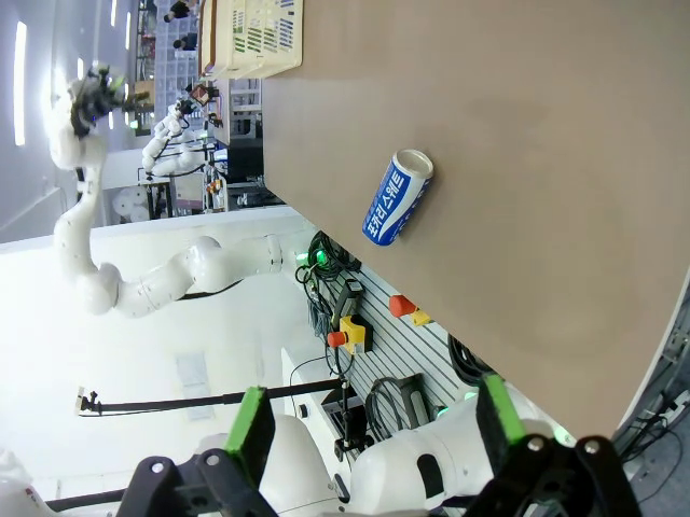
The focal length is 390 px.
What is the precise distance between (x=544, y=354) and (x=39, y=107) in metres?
4.670

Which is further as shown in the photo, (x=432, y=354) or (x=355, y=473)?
(x=432, y=354)

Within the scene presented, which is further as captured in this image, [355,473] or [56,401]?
[56,401]

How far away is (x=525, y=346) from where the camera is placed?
35.5 centimetres

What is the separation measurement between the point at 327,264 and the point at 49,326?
6.258ft

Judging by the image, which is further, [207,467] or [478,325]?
[478,325]

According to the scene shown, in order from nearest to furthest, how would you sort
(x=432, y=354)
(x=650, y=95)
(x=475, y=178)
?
(x=650, y=95) → (x=475, y=178) → (x=432, y=354)

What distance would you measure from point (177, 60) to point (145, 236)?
20.728ft

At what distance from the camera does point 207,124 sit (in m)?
4.111

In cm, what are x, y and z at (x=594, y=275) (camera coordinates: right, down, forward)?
(20.9, 0.8, 27.4)

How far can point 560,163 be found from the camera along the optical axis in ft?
0.952

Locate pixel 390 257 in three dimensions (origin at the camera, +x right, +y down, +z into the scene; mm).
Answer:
(74, -12, 584)

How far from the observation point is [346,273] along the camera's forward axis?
1.045 metres

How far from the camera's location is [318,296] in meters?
1.153

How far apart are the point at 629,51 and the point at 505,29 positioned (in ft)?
0.456

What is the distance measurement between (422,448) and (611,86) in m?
0.437

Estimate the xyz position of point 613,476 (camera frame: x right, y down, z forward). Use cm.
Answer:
(7.2, 5.5, 7.3)

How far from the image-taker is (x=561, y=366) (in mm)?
315

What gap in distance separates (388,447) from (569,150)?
15.33 inches

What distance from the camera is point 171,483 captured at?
0.306 ft

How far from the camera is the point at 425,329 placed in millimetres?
739

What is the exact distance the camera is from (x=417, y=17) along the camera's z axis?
422 millimetres

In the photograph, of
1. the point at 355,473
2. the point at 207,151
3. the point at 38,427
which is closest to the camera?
the point at 355,473
